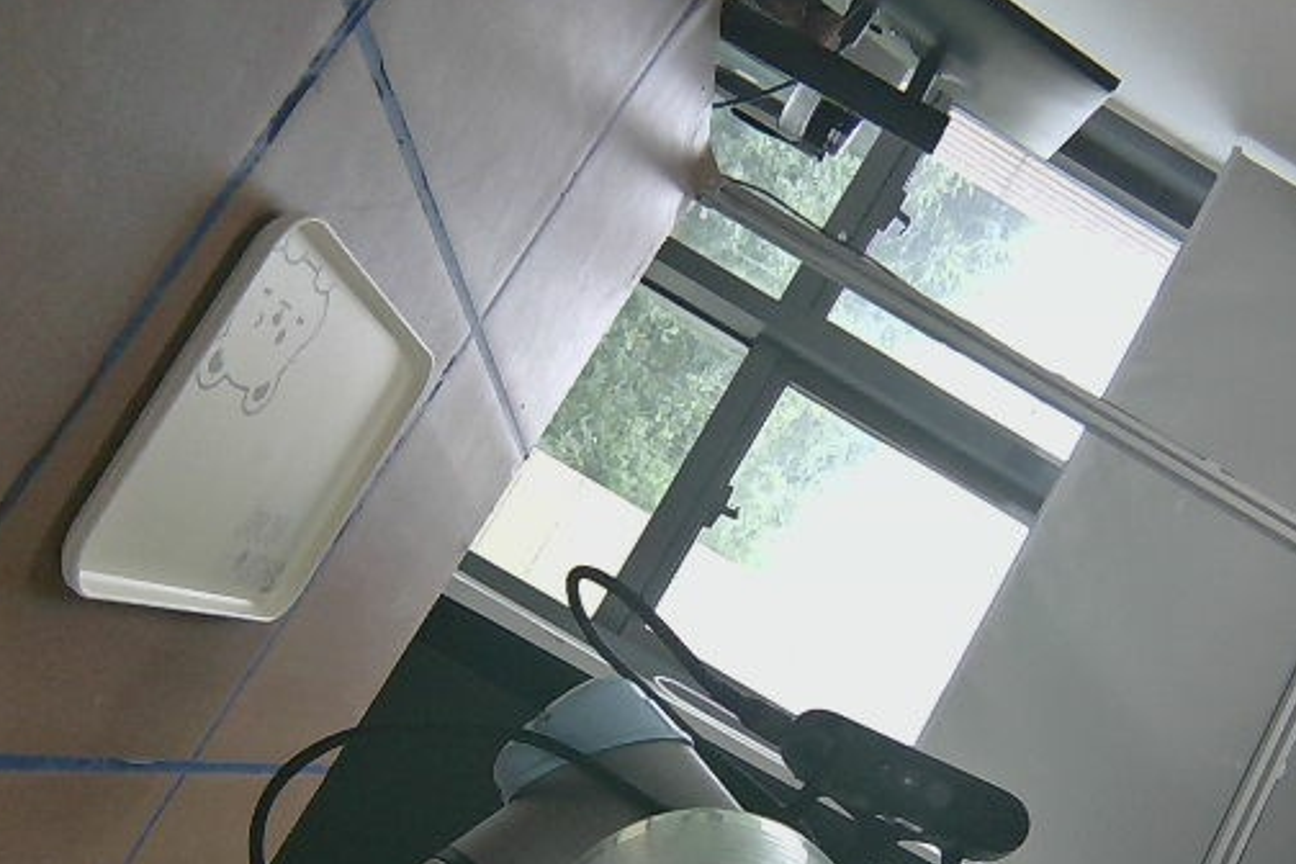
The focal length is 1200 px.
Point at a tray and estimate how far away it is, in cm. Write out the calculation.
Location: (230, 489)
Opposite edges: (157, 605), (364, 274)
Size in pixels = √((364 - 157)² + (605 - 274)²) = 390 px
Actual size ≈ 22.5 cm
Depth = focal length × actual size / size in pixels = 1200 × 22.5 / 390 = 69.2 cm
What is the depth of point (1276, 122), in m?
2.647
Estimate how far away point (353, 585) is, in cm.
102.4
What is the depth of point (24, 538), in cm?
54.0
